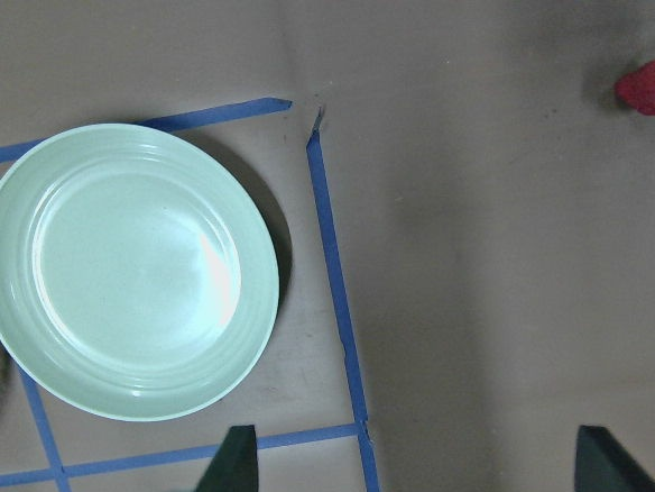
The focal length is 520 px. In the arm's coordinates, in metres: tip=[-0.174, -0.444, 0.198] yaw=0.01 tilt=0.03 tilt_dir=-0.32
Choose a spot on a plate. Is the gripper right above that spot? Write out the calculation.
Plate: pixel (136, 271)
Where the gripper would land: (374, 316)
Error right in the image ≈ -0.164 m
Error up in the image ≈ 0.037 m
Image right, in the arm's axes = (cos(yaw), sin(yaw)) = (cos(0.01), sin(0.01)) = (1.000, 0.010)
Image up, in the arm's axes = (-sin(yaw), cos(yaw)) = (-0.010, 1.000)
Move = error right × image right + error up × image up = -0.164 × (1.000, 0.010) + 0.037 × (-0.010, 1.000) = (-0.164, 0.035) m
New position = tip + move = (-0.174, -0.444) + (-0.164, 0.035) = (-0.338, -0.409) m
Length of the move = √((-0.164)² + 0.035²) = 0.168 m
Lined up (within 0.02 m)? 0.168 ≥ 0.02, so no
